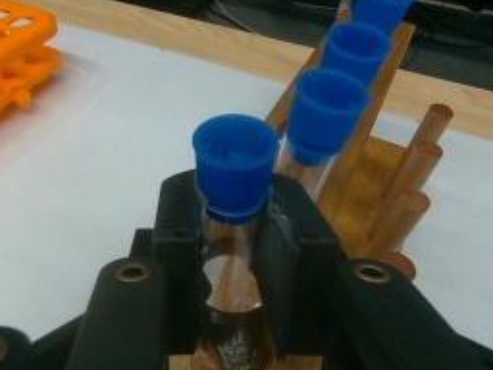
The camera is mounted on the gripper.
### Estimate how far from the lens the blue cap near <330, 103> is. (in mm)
81 mm or so.

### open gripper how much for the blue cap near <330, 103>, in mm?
Maybe 12 mm.

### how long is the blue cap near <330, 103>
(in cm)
1.8 cm.

